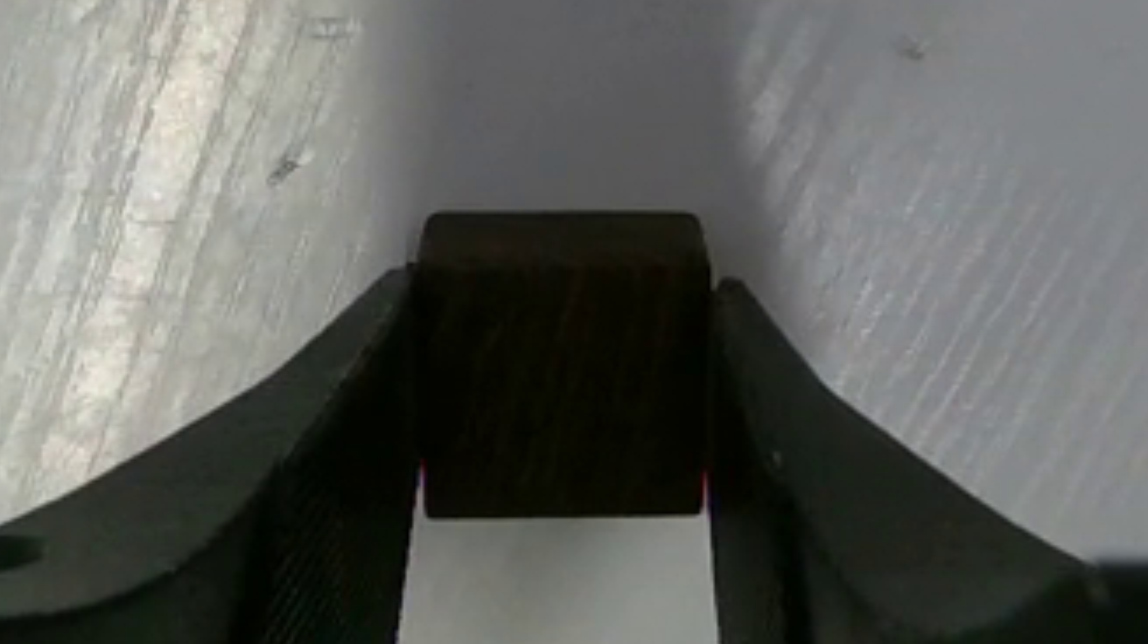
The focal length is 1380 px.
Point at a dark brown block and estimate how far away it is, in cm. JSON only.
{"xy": [558, 323], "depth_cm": 14.2}
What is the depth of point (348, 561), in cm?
10.6
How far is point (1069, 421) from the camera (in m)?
0.162
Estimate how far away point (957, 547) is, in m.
0.076
